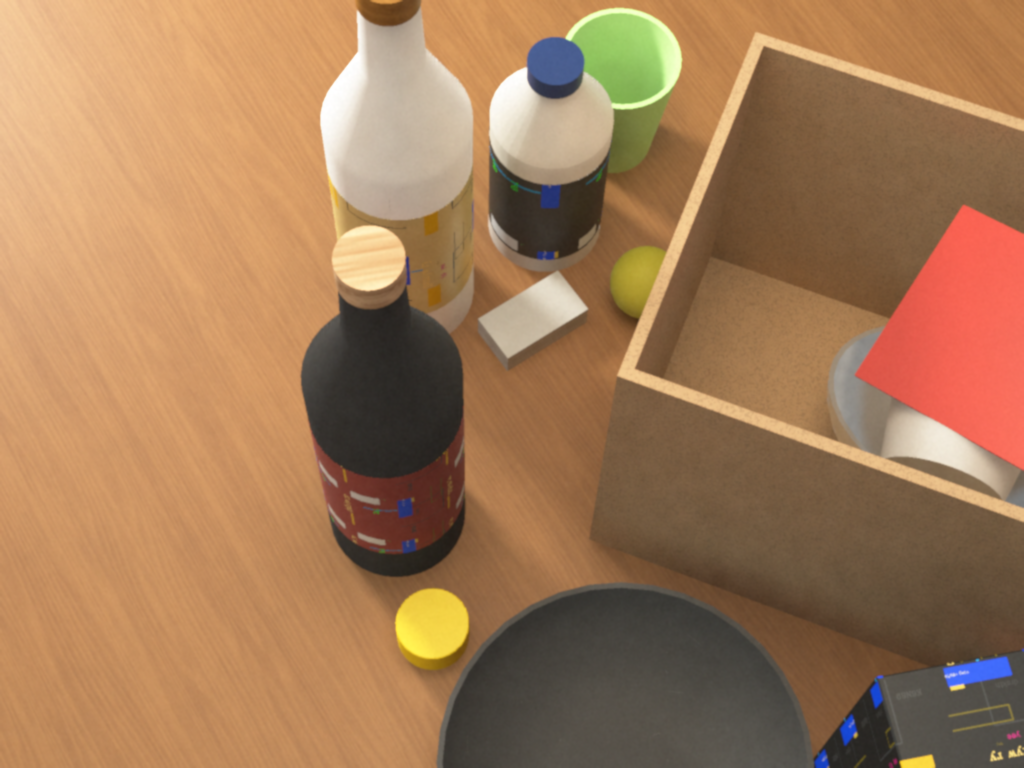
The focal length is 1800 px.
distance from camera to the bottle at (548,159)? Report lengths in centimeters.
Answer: 96.3
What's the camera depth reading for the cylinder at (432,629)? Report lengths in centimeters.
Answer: 95.8
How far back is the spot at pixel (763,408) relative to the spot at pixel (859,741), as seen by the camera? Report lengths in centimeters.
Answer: 22.7
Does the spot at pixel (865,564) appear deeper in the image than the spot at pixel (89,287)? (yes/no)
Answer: No
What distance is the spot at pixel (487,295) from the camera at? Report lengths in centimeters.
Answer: 106.7
